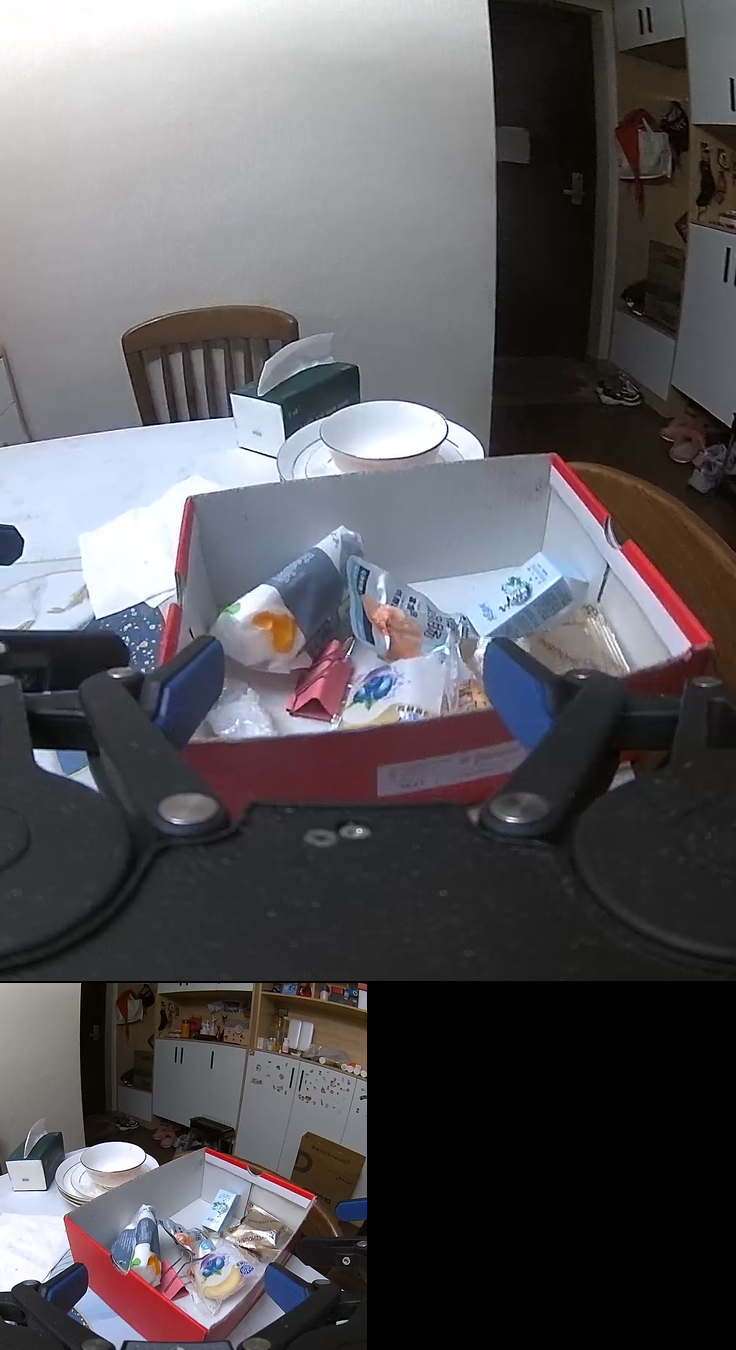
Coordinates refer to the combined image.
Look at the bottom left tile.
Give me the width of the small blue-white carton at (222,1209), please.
roughly 1.5 in
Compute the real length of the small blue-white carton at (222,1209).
It's 2.7 in long.
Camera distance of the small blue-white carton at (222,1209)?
Roughly 16.9 in from the viewpoint.
